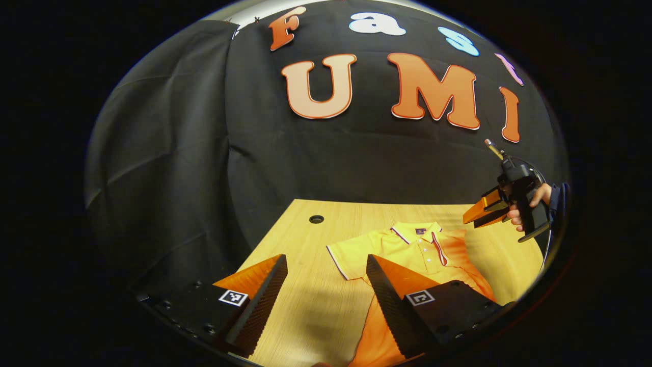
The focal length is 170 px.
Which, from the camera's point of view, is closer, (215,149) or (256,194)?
(215,149)

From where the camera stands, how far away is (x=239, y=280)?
0.291 ft

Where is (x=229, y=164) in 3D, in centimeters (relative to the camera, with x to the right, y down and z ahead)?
(-50.9, -12.9, 74.1)

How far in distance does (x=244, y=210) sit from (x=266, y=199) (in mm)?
150

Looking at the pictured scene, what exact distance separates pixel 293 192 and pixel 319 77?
25.21 inches

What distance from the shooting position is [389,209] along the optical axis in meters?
0.684

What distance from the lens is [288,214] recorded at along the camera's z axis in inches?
27.06

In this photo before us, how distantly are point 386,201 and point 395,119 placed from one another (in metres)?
0.421

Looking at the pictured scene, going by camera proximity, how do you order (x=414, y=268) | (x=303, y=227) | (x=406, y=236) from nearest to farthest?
(x=414, y=268), (x=406, y=236), (x=303, y=227)

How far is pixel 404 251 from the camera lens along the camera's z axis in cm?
41.9

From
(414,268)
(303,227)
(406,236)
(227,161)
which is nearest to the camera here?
(414,268)

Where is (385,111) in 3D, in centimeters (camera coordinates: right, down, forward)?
(22.9, -32.7, 53.9)

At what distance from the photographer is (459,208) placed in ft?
1.993

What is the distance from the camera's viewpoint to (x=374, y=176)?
0.685 metres

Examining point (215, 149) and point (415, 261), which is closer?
point (415, 261)

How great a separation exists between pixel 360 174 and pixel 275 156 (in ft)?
1.351

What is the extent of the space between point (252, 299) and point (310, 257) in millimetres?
408

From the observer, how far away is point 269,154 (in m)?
0.742

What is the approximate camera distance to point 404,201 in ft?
2.337

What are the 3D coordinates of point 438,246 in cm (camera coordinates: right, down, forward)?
(36.0, 21.9, 40.0)

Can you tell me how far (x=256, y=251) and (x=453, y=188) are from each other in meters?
0.896

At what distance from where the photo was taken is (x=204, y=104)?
523 millimetres

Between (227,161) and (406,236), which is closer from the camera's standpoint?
(406,236)
